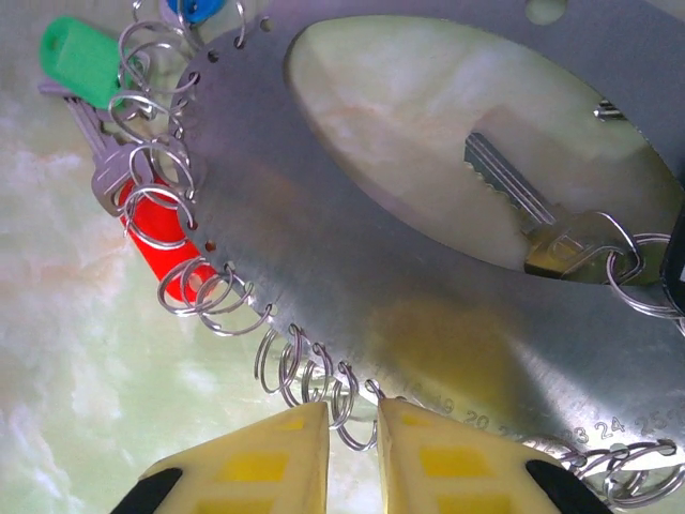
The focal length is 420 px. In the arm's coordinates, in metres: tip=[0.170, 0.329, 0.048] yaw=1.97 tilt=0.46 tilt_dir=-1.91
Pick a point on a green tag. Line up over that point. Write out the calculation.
Green tag: pixel (79, 58)
Going straight down, the gripper lands at: (389, 368)
Offset right in the picture ≈ -0.105 m
Offset up in the picture ≈ 0.099 m
Picture right, in the arm's axes = (cos(yaw), sin(yaw)) = (cos(1.97), sin(1.97)) = (-0.389, 0.921)
Picture up, in the arm's axes = (-sin(yaw), cos(yaw)) = (-0.921, -0.389)
Move = offset right * picture right + offset up * picture up = -0.105 * (-0.389, 0.921) + 0.099 * (-0.921, -0.389) = (-0.050, -0.135) m
New position = tip + move = (0.170, 0.329) + (-0.050, -0.135) = (0.120, 0.194) m
Length of the move = sqrt((-0.050)^2 + (-0.135)^2) = 0.144 m
Lined up to begin with (within 0.02 m)? 0.144 >= 0.02, so no
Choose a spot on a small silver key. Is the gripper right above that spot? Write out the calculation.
Small silver key: pixel (567, 240)
Going straight down, the gripper lands at: (389, 368)
Offset right in the picture ≈ 0.046 m
Offset up in the picture ≈ 0.037 m
Picture right, in the arm's axes = (cos(yaw), sin(yaw)) = (cos(1.97), sin(1.97)) = (-0.389, 0.921)
Picture up, in the arm's axes = (-sin(yaw), cos(yaw)) = (-0.921, -0.389)
Move = offset right * picture right + offset up * picture up = 0.046 * (-0.389, 0.921) + 0.037 * (-0.921, -0.389) = (-0.052, 0.028) m
New position = tip + move = (0.170, 0.329) + (-0.052, 0.028) = (0.118, 0.357) m
Length of the move = sqrt((-0.052)^2 + 0.028^2) = 0.059 m
Lined up (within 0.02 m)? 0.059 >= 0.02, so no
